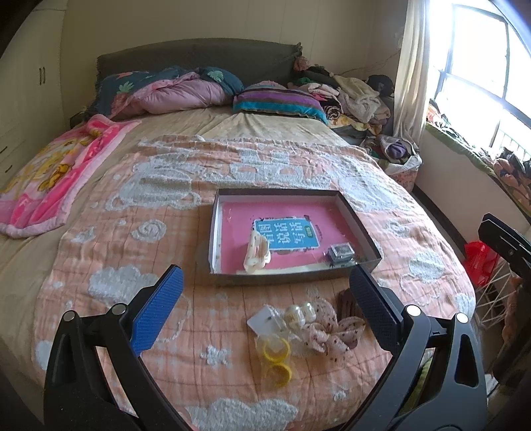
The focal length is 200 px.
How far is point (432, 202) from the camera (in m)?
1.388
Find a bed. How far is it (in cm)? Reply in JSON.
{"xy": [110, 251], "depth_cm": 31.0}
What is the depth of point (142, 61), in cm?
133.9
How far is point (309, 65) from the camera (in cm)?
166.7
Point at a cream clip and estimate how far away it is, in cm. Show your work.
Location: (256, 253)
Endpoints: (247, 249), (270, 255)
Span in the image = sqrt((270 - 247)**2 + (255 - 249)**2) = 24 px
Physical span ~ 4.1 cm
Distance = focal length * physical span / span in the image = 200 * 4.1 / 24 = 34.2 cm
